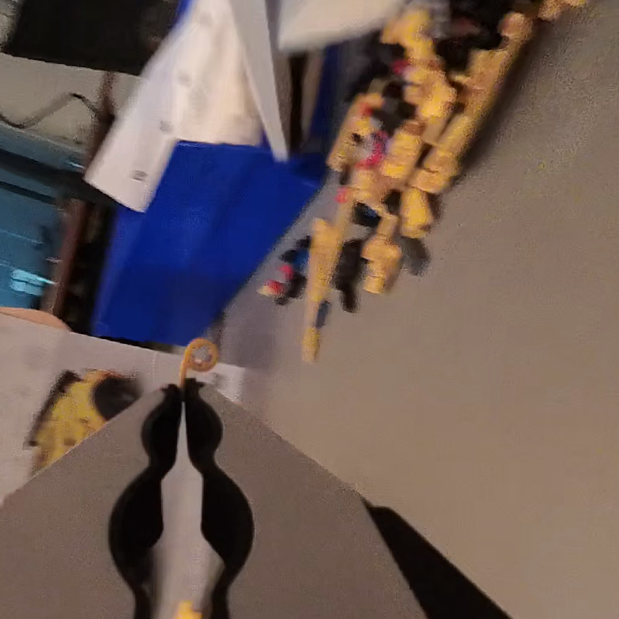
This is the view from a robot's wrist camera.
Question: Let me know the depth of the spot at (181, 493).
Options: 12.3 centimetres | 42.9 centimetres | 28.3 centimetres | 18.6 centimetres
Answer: 42.9 centimetres

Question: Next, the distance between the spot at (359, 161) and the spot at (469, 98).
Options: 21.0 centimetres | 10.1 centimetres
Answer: 10.1 centimetres

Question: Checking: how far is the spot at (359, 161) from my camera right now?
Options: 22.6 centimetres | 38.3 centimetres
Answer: 38.3 centimetres

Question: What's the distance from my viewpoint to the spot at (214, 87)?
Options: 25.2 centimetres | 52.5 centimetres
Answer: 52.5 centimetres

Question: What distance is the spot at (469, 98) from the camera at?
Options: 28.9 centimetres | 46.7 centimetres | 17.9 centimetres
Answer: 28.9 centimetres

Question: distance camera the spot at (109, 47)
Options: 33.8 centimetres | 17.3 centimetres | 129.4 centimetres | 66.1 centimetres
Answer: 129.4 centimetres

